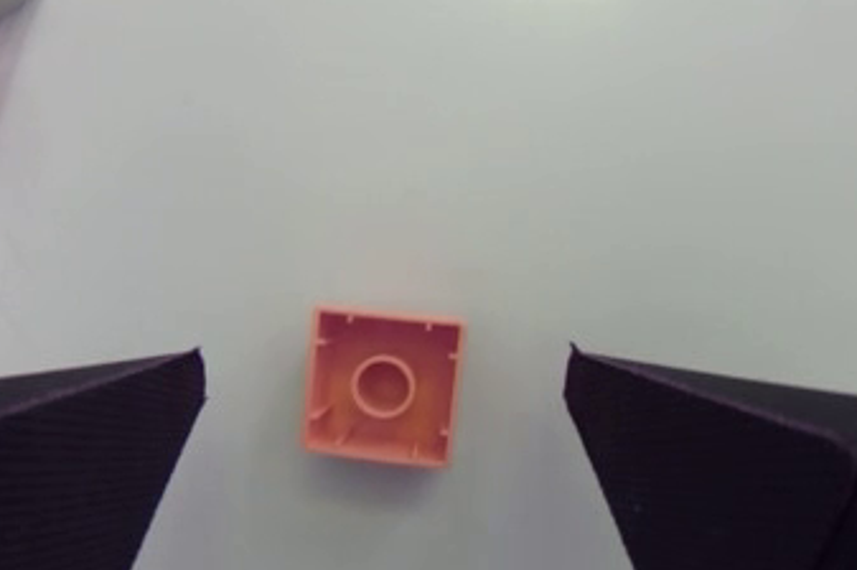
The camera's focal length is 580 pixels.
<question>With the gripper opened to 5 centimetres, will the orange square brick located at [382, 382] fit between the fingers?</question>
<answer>yep</answer>
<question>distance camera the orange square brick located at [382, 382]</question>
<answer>That's 120 millimetres.</answer>
